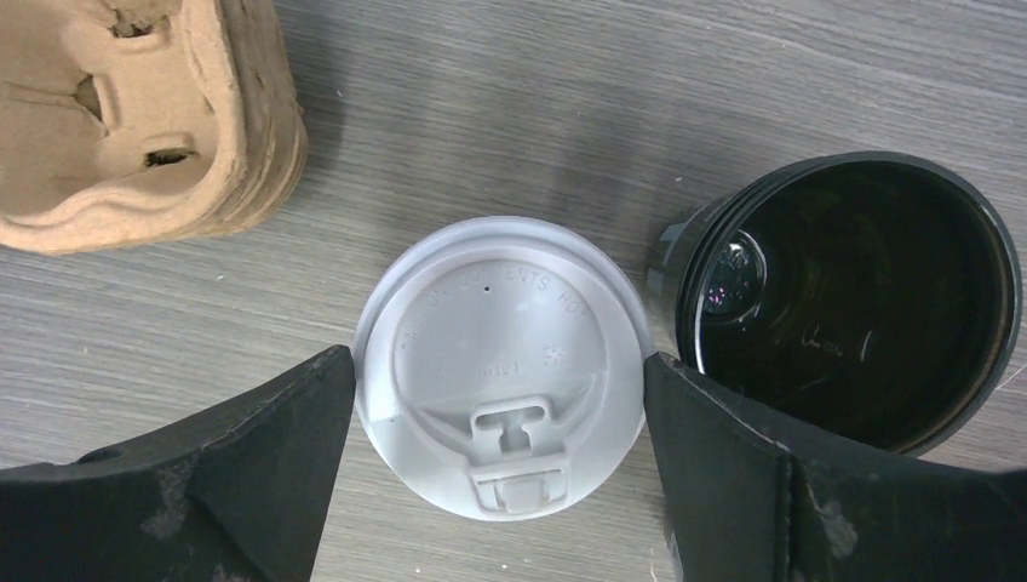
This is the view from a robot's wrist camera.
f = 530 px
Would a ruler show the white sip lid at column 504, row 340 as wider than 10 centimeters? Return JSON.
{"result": false}
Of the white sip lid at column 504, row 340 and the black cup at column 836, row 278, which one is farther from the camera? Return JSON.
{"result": "black cup"}
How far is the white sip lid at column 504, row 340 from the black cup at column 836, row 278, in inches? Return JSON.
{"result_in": 5.2}
